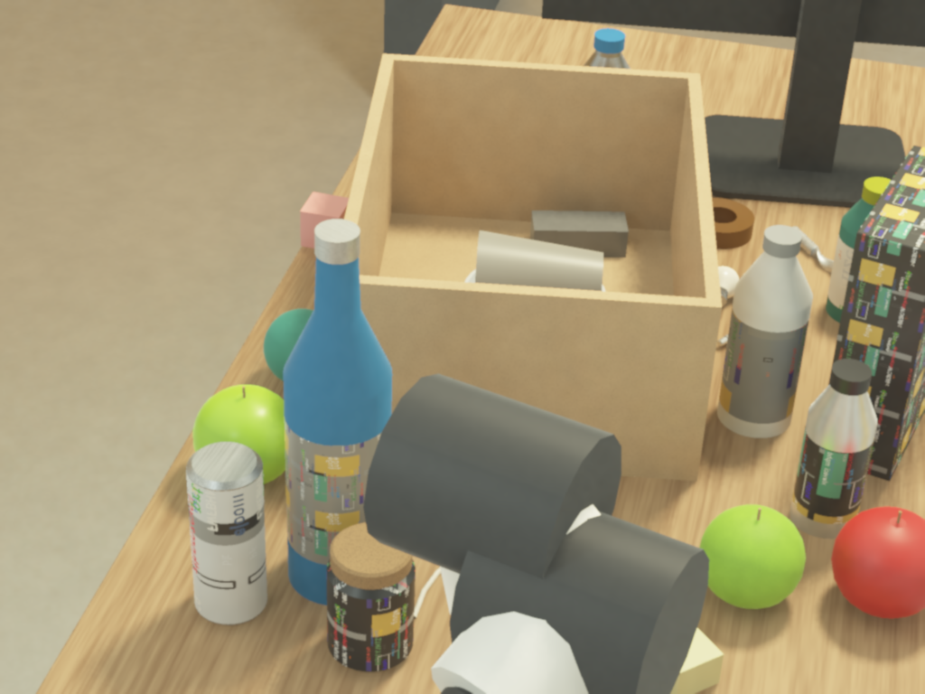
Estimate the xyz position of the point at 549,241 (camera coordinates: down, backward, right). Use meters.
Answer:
(-0.101, -1.736, 0.083)

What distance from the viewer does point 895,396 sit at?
1440 millimetres

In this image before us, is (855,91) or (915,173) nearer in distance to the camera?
(915,173)

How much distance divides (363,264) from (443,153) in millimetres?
260

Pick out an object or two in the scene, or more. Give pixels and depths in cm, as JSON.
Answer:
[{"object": "block", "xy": [583, 230], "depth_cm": 173.1}, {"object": "bottle", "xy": [766, 339], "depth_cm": 147.0}]

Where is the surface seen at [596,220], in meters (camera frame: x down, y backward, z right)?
(-0.122, -1.748, 0.129)

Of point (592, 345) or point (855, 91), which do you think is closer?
point (592, 345)

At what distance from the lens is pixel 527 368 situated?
1.423m

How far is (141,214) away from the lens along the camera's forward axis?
10.820 ft

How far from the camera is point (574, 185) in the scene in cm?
177.1

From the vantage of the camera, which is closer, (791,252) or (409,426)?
(409,426)

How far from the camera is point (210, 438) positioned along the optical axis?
55.37 inches

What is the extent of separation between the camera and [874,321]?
1.414m

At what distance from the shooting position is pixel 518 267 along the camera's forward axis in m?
1.490

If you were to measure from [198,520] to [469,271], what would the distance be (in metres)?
0.528

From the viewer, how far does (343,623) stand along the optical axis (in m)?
1.259

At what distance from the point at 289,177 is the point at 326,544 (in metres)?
2.185

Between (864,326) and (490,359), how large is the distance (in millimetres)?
294
